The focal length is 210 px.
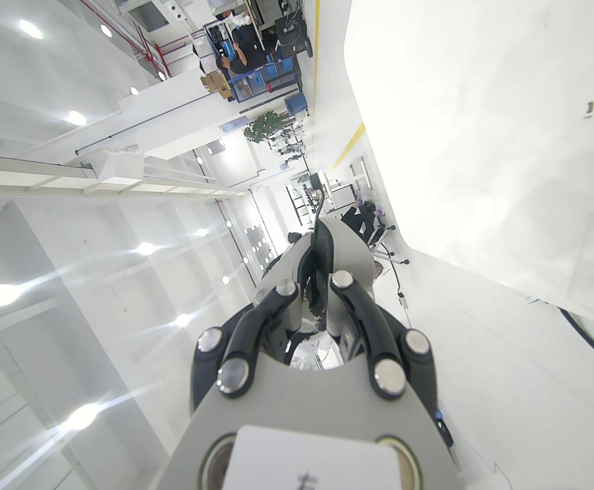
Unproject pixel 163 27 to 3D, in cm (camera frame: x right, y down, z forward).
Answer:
(-401.0, -534.9, 546.9)

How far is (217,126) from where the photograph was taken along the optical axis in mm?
4880

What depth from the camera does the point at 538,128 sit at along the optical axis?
201 millimetres

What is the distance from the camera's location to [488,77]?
8.97 inches

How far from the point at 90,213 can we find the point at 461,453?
7957 mm

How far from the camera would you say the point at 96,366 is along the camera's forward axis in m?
3.49

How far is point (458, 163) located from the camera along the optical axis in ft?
1.03

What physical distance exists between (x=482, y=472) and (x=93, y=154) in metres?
8.70

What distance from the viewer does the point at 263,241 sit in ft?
24.00

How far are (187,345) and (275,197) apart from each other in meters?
4.69

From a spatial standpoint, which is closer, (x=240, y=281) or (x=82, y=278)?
(x=82, y=278)

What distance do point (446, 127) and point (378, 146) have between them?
0.27 m

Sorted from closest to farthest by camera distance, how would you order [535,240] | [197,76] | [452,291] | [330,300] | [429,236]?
1. [330,300]
2. [535,240]
3. [429,236]
4. [452,291]
5. [197,76]

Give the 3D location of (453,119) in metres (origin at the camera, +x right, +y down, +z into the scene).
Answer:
(0.197, -0.156, 0.295)

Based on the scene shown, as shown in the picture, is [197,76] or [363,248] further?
[197,76]

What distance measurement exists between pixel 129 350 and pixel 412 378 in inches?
216.19

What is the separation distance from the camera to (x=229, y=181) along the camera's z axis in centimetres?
737.7

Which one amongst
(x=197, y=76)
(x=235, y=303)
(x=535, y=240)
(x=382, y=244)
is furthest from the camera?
(x=235, y=303)

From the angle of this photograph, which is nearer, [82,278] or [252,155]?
[82,278]

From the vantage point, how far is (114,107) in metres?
4.76

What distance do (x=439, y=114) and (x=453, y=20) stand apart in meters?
0.11

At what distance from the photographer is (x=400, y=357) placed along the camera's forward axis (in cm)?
6.8

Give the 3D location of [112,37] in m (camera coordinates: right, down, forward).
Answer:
(-4.956, -4.683, 5.014)
